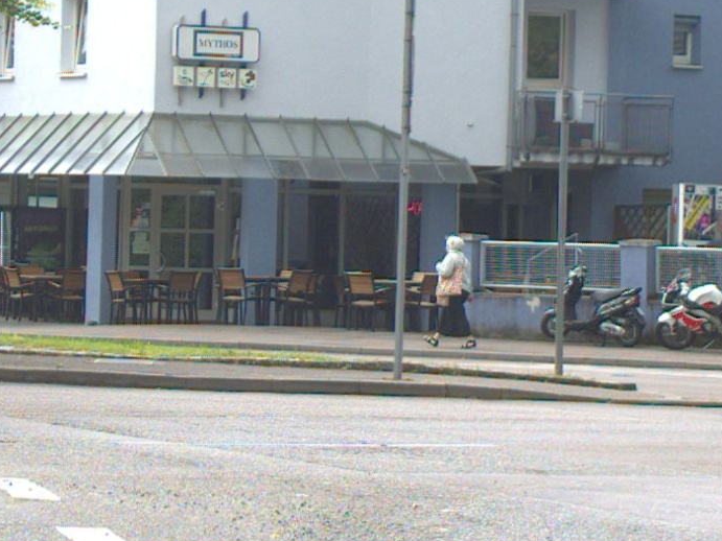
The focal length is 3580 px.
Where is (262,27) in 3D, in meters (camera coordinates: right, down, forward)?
(-1.56, -3.83, 56.77)

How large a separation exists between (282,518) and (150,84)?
131 feet

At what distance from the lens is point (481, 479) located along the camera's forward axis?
21493 millimetres

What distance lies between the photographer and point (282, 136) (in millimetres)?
57117

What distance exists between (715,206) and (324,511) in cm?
3584

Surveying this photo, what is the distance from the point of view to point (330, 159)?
57.5 meters

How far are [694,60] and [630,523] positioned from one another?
43557 mm

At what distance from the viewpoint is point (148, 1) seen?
57504 millimetres

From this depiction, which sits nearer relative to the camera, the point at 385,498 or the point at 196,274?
the point at 385,498

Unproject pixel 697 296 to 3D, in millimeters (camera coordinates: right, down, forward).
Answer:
(4558, 342, 49095)

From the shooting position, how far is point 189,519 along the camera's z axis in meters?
17.5

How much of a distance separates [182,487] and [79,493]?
823mm

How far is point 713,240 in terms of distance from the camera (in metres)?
53.8

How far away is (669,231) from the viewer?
6123cm

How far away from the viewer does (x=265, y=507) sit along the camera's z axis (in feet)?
61.2

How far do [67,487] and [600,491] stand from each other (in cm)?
343

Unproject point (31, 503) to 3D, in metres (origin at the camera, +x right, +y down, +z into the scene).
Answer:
(-1.68, 1.19, 18.22)

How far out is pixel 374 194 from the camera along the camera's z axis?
60.4 meters

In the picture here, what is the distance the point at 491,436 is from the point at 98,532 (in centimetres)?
1002
